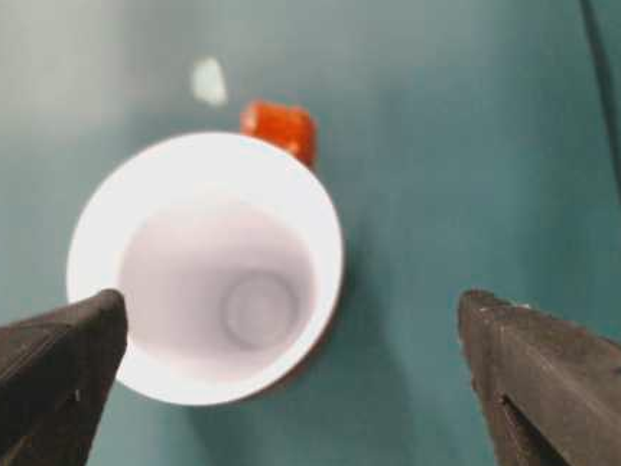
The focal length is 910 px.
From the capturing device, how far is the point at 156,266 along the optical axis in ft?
0.975

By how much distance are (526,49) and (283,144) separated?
0.126 metres

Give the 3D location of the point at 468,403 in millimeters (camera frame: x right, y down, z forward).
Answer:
(59, 64, 335)

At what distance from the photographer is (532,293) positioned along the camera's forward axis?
13.50 inches

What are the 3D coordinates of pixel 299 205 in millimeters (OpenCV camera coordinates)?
(-3, -8, 278)

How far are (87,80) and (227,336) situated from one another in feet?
0.390

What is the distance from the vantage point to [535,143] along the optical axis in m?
0.354

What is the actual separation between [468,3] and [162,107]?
0.127 metres

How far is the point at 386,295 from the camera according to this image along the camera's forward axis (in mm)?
344

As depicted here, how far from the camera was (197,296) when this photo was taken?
1.044 feet

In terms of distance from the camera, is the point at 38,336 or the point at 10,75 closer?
the point at 38,336

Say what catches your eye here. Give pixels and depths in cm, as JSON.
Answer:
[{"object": "paper cup", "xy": [208, 267], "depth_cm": 31.8}]

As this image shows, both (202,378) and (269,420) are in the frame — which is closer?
(202,378)

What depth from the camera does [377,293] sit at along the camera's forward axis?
1.129ft

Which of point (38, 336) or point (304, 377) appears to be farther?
point (304, 377)

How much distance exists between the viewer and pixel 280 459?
332 millimetres

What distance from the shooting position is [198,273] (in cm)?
31.6

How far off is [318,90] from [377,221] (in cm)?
5.7
